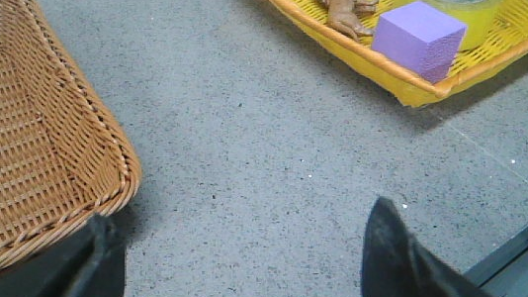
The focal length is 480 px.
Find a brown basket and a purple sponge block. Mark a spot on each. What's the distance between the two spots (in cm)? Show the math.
Brown basket: at (34, 155), depth ≈ 40.3 cm
Purple sponge block: at (418, 37), depth ≈ 43.5 cm
Difference across the image ≈ 34.5 cm
Depth difference = 43.5 - 40.3 = 3.2 cm
Straight-line distance = √(difference across the image² + depth difference²) = √(34.5² + 3.2²) = 34.6 cm
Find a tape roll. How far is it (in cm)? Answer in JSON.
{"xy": [474, 5], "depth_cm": 50.3}
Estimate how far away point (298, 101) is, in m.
0.482
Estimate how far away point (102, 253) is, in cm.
9.3
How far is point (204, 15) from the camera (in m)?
0.591
